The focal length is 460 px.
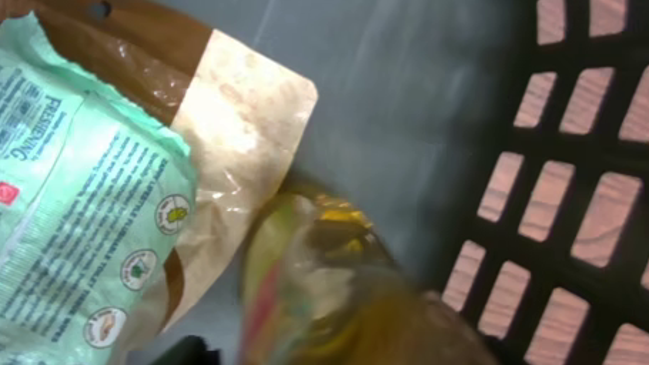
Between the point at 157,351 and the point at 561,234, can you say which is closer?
the point at 561,234

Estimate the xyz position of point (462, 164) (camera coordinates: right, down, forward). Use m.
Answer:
(0.056, -0.007, 0.188)

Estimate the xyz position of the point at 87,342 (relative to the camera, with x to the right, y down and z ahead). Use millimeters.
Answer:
(-69, 47, 133)

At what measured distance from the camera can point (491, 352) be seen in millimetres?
82

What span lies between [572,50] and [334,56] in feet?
0.271

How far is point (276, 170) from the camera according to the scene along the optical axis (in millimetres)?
174

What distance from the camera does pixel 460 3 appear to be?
0.593ft

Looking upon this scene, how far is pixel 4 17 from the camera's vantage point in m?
0.137

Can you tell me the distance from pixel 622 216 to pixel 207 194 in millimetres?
128

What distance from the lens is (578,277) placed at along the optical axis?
13.1cm

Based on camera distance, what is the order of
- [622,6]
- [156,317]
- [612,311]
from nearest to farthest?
[612,311] → [622,6] → [156,317]

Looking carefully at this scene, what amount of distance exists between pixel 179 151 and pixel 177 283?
0.155 feet

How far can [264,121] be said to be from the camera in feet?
0.556

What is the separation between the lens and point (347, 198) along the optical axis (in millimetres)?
186

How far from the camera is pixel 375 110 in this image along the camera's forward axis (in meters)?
0.183

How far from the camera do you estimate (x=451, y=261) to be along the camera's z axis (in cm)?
18.2

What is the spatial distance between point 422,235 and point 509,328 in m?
0.055

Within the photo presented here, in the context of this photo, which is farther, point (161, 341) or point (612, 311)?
point (161, 341)

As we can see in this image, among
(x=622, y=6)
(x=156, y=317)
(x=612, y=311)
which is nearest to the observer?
(x=612, y=311)

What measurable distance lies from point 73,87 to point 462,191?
14.2 cm

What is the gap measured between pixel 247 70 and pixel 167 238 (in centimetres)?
6.5

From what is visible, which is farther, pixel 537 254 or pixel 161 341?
pixel 161 341

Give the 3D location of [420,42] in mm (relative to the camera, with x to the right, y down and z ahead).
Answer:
(37, -55, 182)
